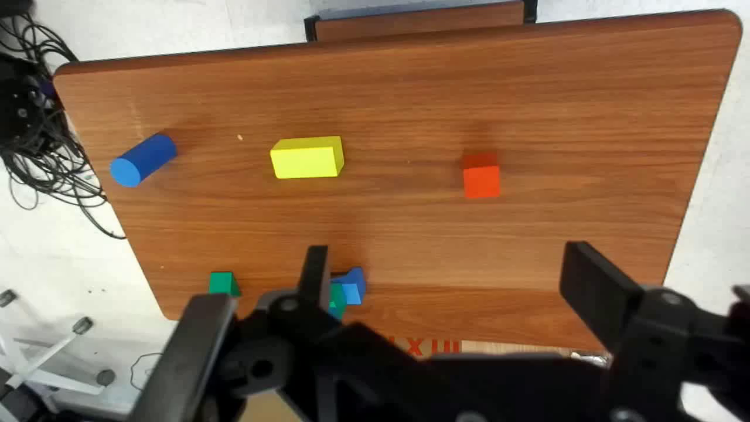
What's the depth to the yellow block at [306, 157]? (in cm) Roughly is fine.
The yellow block at [306, 157] sits about 39 centimeters away.
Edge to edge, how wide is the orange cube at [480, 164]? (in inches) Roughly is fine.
1 inch wide.
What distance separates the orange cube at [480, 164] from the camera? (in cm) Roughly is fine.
Depth: 38 centimeters.
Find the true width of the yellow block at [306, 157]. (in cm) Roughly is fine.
4 centimeters, roughly.
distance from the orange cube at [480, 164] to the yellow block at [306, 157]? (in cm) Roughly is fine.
16 centimeters or so.
